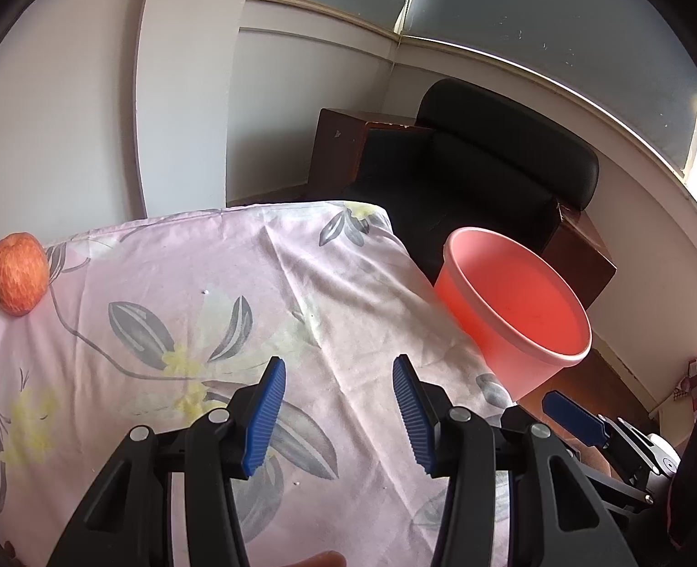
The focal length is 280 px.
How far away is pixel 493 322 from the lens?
0.720ft

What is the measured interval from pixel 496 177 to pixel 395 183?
413mm

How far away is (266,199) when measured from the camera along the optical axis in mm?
1219

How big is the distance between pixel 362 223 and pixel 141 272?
25.6cm

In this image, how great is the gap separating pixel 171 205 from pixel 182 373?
2.404 feet

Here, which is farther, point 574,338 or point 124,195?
point 124,195

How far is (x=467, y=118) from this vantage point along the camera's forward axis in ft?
3.041

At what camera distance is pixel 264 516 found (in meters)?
0.111

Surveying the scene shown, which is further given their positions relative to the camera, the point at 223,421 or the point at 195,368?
the point at 195,368

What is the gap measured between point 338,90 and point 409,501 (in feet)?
4.741

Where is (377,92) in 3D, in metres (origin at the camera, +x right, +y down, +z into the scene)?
(0.168, -1.054, 1.286)

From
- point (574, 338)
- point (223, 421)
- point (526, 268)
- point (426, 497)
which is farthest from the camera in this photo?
point (526, 268)

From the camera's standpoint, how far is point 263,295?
0.771 ft

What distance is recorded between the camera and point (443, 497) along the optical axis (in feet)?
0.444

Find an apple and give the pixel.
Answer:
(20, 275)

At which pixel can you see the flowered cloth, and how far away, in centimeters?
(261, 279), 24.8 centimeters

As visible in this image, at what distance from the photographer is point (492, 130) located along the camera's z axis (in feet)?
2.906

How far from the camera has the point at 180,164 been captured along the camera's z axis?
2.096ft

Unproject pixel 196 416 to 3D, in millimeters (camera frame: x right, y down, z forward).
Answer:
(-97, 85, 146)
